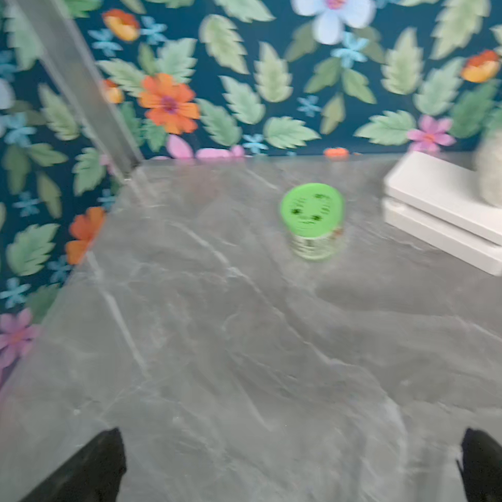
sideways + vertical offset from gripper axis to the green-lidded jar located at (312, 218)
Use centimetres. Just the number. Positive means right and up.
[1.1, -5.0]
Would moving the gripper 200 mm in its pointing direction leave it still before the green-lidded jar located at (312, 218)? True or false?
true
